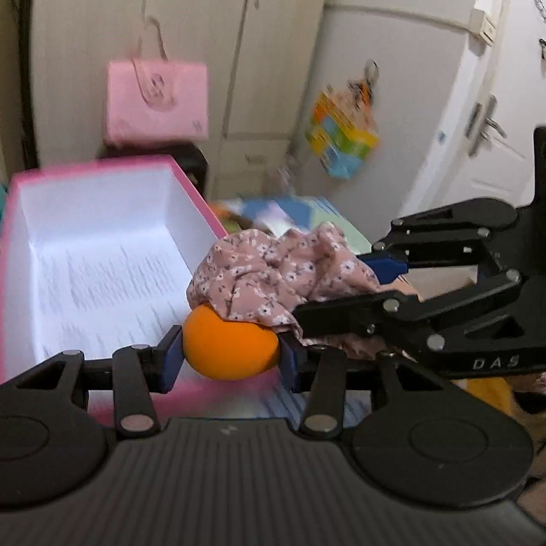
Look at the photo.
Input: Moving the orange ball toward the pink box at pixel (98, 252): is that a move to the left or to the right in this view?
Output: left
Input: To put the orange ball at the pink box at pixel (98, 252), which way in the frame must it move? Answer with up or down.
Output: up
Input: If the robot picked up the orange ball and set it down at the pink box at pixel (98, 252), would the object move farther from the camera or closer to the camera?
Output: farther
